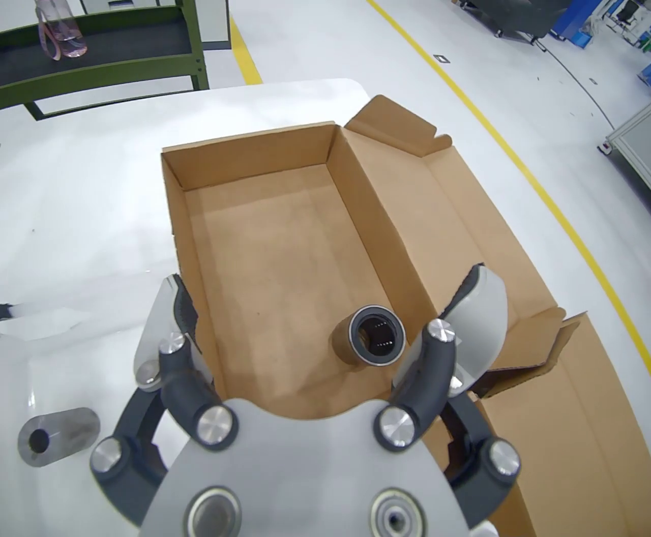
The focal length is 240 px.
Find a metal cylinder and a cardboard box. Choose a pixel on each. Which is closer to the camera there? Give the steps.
Metal cylinder: pixel (369, 336), depth ≈ 25.3 cm
Cardboard box: pixel (295, 228), depth ≈ 31.5 cm
Depths: 25.3 < 31.5
Closer to the camera: metal cylinder
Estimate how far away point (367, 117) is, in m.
0.30
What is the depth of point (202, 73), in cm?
70.5
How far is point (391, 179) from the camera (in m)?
0.31
